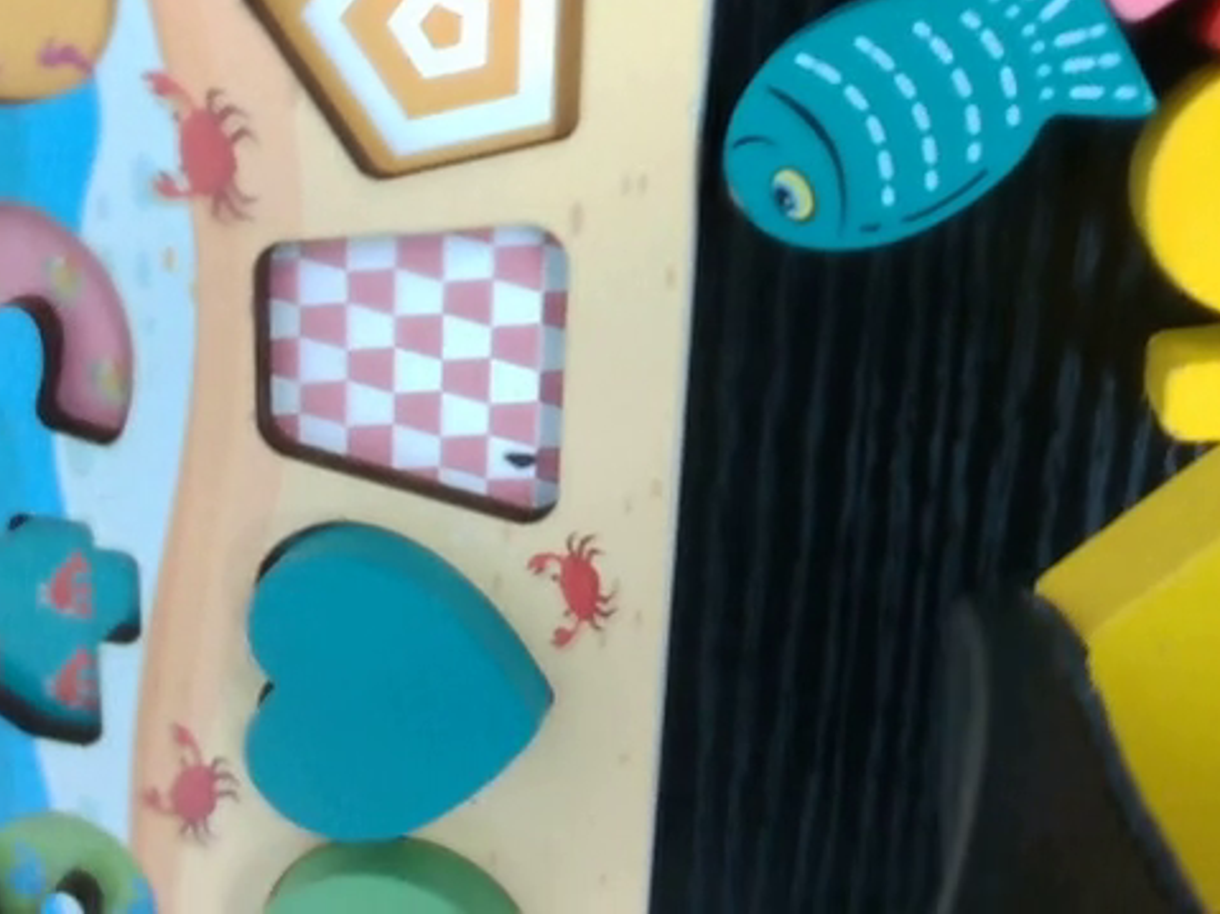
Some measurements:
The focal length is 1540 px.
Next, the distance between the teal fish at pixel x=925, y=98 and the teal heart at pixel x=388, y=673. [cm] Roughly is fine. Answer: 9
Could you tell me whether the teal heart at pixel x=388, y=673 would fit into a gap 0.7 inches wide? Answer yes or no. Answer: No.
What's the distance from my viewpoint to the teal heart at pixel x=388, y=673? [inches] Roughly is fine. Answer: 7
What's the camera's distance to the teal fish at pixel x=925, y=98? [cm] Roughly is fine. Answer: 15
